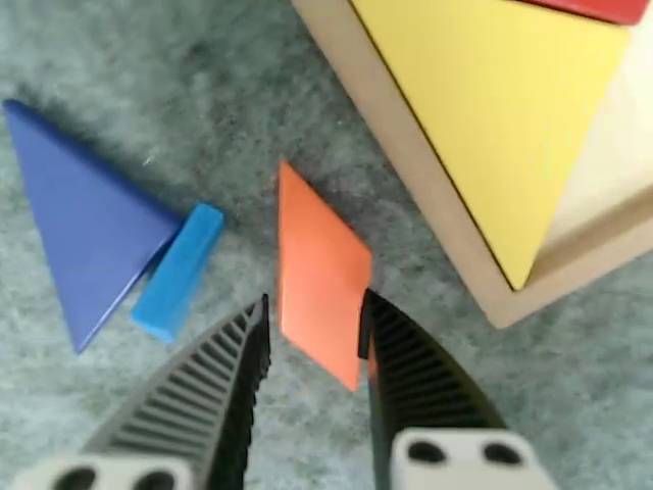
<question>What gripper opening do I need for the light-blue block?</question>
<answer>1.2 cm</answer>
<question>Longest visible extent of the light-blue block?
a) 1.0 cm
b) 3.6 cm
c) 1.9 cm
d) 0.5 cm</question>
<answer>b)</answer>
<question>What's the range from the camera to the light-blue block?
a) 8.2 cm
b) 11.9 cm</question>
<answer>b)</answer>
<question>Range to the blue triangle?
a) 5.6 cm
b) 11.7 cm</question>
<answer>b)</answer>
